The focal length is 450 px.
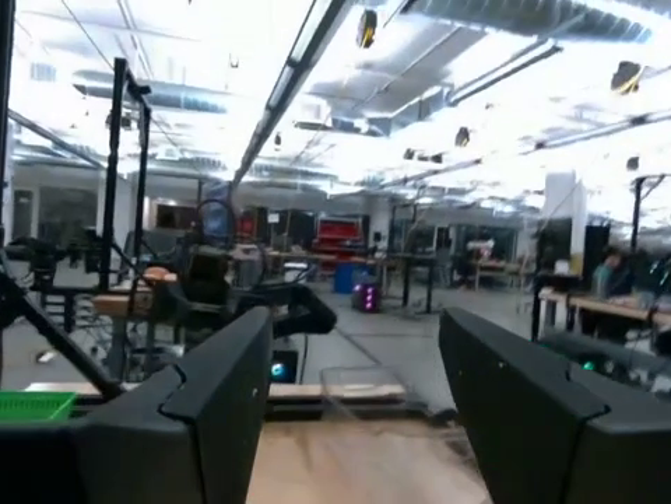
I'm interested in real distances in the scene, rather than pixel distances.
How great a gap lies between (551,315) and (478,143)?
8.399ft

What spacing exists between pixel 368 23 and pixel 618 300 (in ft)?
8.657

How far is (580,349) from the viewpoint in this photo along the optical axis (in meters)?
3.316

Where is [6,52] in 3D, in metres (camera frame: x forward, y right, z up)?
(0.639, -0.481, 0.291)

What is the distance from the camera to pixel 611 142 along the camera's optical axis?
5011 mm

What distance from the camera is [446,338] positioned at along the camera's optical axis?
105mm

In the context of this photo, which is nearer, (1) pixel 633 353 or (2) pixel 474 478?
(2) pixel 474 478

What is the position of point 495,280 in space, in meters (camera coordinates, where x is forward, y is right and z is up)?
(5.581, 1.935, -0.344)

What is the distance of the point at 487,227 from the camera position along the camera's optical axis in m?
5.707

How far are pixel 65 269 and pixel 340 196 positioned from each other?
13.273ft

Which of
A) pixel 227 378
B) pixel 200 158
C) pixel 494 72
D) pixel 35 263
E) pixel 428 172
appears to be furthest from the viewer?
pixel 428 172

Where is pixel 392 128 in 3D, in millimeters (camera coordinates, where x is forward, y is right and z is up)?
(5725, 705, 1557)

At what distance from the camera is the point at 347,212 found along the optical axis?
5.782 meters

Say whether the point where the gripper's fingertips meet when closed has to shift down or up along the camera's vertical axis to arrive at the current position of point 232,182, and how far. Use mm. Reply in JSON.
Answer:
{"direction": "up", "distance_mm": 837}

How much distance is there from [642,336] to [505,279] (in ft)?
7.703

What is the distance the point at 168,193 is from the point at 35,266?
3054 millimetres

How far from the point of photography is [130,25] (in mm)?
3844

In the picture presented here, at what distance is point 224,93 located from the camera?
16.786 ft

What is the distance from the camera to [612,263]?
11.568ft

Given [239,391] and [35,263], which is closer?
[239,391]

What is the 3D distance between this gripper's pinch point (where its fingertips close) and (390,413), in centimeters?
72.7

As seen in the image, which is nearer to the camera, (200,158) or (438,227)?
(200,158)

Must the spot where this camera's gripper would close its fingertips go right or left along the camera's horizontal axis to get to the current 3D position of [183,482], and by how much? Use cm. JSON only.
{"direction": "left", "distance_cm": 2.6}

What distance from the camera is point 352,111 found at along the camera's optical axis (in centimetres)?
557.4

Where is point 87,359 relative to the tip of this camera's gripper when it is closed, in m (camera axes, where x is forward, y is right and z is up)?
(0.573, -0.388, -0.146)

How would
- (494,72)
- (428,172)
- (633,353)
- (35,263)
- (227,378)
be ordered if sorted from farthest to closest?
(428,172)
(494,72)
(633,353)
(35,263)
(227,378)

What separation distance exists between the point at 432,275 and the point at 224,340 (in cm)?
580.5
